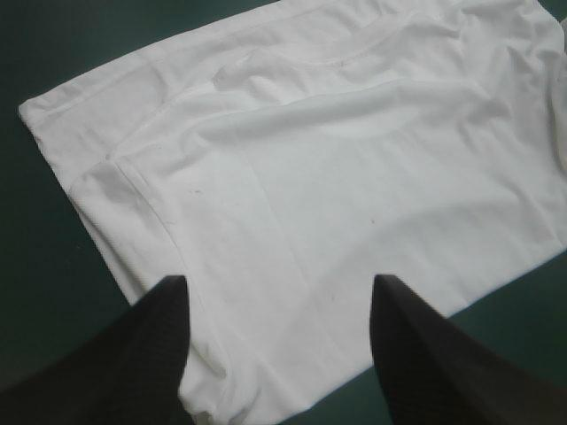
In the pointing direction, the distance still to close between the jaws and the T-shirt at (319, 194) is 26.4 cm.
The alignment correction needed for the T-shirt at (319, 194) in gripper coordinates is 3.6 cm to the right and 7.0 cm down.
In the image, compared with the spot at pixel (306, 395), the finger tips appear higher.
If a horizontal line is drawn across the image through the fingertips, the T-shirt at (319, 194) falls above it.
